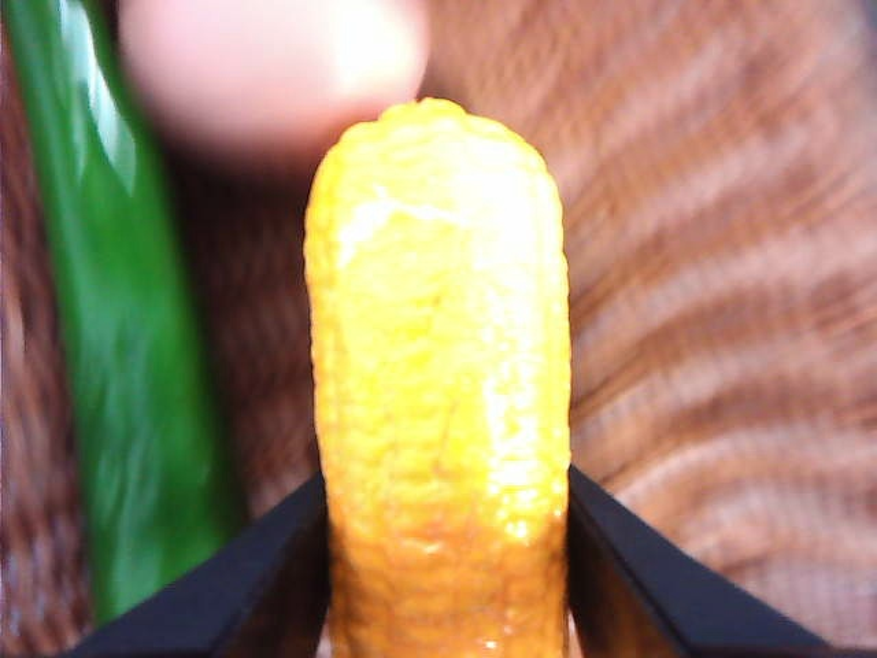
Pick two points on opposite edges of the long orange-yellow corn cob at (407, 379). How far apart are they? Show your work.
True size: about 4.1 cm
Endpoints: (314, 382), (570, 376)
Apparent size = sqrt((570 - 314)^2 + (382 - 376)^2) = 256 px
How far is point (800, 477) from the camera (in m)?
0.154
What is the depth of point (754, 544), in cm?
16.0
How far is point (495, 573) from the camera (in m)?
0.089
